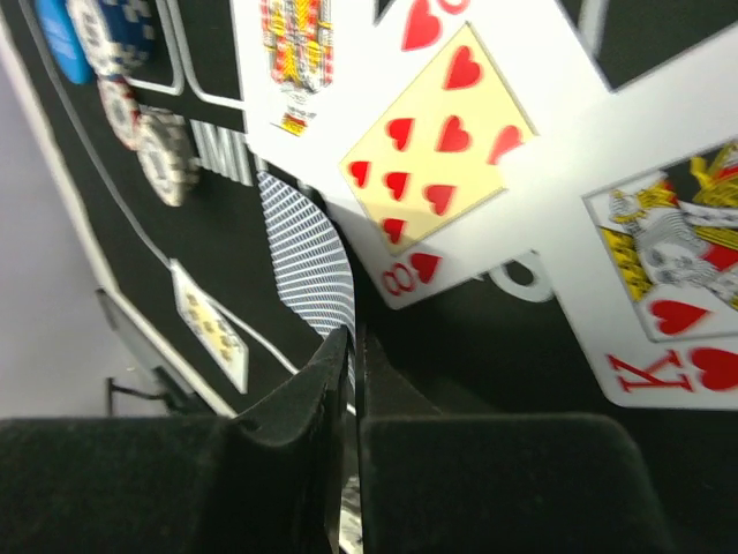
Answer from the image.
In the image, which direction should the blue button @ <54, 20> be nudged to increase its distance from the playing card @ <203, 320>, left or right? Left.
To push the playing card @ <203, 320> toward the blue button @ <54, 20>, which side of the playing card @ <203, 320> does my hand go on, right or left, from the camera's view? Right.
